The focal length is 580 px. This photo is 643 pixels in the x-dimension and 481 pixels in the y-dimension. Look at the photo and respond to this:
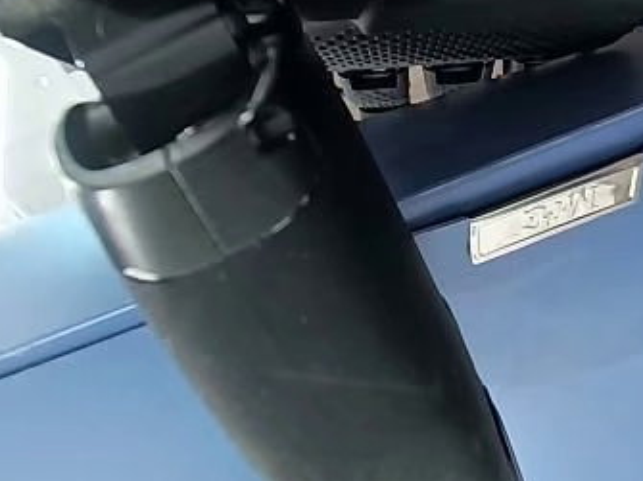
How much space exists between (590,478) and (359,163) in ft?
0.427

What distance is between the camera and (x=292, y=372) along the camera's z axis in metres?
0.066

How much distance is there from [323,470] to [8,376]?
0.214 feet

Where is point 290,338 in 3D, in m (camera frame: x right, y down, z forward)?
(-0.003, 0.011, 0.064)

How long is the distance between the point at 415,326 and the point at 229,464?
0.103m

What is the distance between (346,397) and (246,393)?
0.011 metres

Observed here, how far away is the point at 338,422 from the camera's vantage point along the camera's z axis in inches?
2.72

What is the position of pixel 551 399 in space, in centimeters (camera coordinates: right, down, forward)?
(5.3, 3.7, 13.0)

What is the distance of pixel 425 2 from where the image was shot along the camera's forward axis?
2.43 inches

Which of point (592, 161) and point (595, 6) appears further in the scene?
point (592, 161)

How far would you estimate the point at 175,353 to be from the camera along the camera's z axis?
2.65 inches

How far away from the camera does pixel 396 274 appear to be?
0.066 metres

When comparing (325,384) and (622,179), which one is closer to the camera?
(325,384)

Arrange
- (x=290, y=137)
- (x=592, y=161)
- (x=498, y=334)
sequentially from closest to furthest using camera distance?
1. (x=290, y=137)
2. (x=592, y=161)
3. (x=498, y=334)

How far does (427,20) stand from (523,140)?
1.46 inches

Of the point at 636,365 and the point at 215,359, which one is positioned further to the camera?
the point at 636,365

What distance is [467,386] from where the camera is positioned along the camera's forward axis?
0.242 ft

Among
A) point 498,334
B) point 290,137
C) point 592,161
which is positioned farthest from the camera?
point 498,334

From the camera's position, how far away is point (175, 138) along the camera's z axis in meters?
0.058

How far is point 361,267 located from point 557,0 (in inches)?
1.42

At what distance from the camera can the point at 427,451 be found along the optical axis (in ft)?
0.237

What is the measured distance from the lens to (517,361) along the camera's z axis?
0.400 ft

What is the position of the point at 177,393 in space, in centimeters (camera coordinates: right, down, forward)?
(-2.9, 3.2, 12.6)
